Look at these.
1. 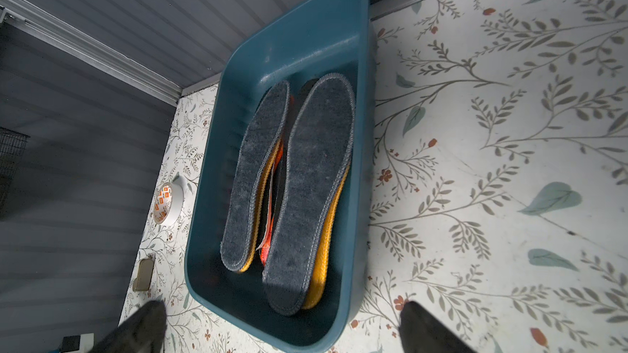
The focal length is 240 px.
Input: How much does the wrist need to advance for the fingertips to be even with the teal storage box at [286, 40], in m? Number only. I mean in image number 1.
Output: 0.322
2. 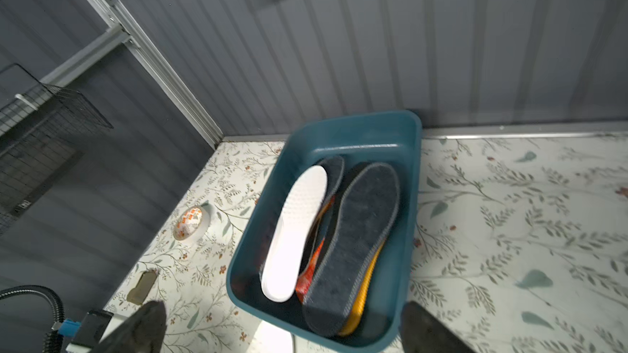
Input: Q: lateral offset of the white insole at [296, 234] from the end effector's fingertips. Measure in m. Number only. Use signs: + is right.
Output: 0.016
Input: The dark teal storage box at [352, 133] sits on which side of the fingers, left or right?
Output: right
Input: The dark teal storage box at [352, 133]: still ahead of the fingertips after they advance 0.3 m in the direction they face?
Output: Yep
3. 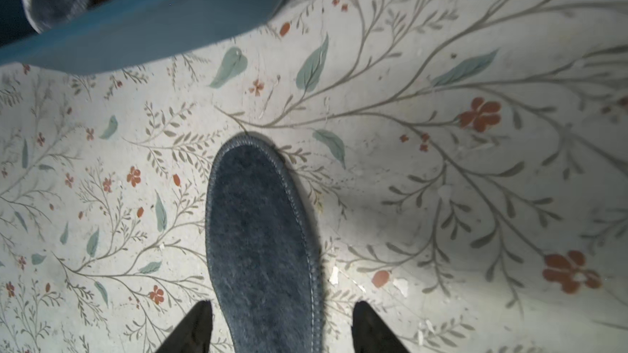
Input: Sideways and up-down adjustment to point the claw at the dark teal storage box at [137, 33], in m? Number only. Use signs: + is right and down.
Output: [-0.079, -0.095]
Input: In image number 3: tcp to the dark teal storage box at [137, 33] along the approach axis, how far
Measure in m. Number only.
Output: 0.083
